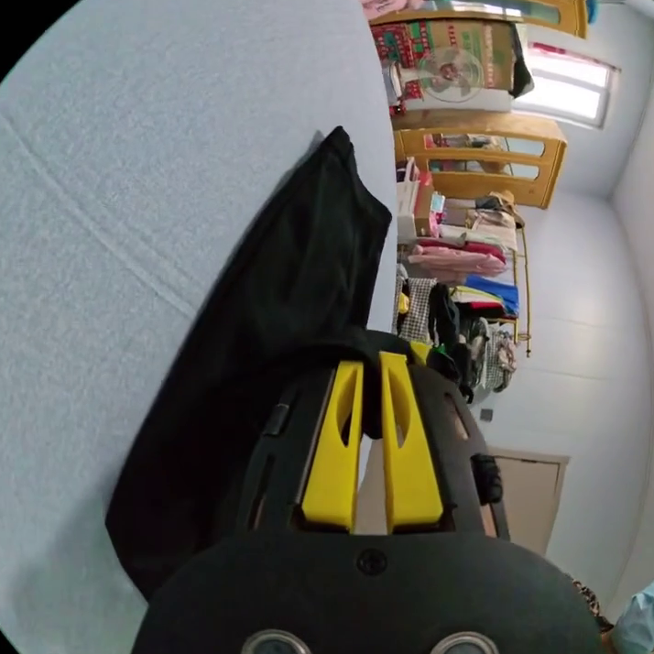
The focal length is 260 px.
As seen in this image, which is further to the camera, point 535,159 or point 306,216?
point 535,159

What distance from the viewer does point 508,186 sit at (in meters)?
2.296

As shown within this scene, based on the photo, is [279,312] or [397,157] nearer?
[279,312]

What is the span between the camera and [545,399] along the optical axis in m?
1.600

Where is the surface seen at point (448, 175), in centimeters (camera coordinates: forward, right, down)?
(256.0, 133.2, -184.0)

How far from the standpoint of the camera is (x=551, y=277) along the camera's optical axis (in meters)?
1.953

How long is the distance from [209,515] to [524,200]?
3674 mm

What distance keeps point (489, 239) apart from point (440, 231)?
434 millimetres

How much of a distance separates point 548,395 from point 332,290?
92.06 inches

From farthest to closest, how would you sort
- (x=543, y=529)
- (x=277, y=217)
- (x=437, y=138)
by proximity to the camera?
(x=437, y=138)
(x=543, y=529)
(x=277, y=217)

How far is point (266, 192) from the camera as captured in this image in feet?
0.716

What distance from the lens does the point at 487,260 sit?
182.2 centimetres

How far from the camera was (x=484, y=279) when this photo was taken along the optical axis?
1.873 m

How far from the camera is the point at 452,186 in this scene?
104.64 inches

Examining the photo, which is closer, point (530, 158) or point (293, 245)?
point (293, 245)

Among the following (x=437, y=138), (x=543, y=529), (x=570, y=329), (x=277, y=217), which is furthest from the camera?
(x=437, y=138)

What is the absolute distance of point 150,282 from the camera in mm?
138

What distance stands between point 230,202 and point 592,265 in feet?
10.966

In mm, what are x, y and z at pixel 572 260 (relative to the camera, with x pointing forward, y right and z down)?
(1906, 2544, -830)

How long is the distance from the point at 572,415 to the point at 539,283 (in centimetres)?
133.0

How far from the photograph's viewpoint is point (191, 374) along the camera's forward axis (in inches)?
6.64

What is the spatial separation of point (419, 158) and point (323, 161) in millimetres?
2993

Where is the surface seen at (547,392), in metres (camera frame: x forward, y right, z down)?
(1.615, 1.862, 0.512)
